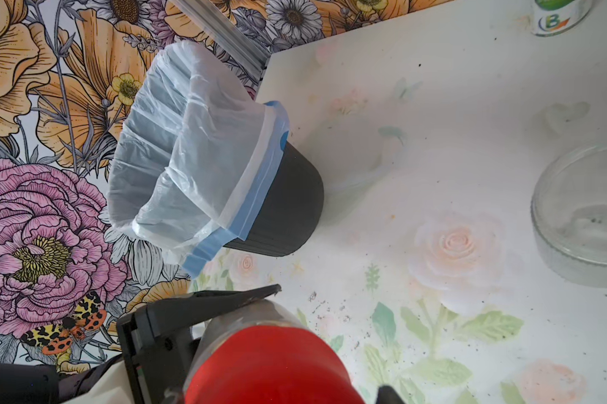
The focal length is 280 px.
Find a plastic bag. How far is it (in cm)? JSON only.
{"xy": [200, 143], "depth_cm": 27.9}
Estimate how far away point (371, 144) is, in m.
0.452
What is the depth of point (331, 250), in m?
0.461
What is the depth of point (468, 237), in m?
0.336
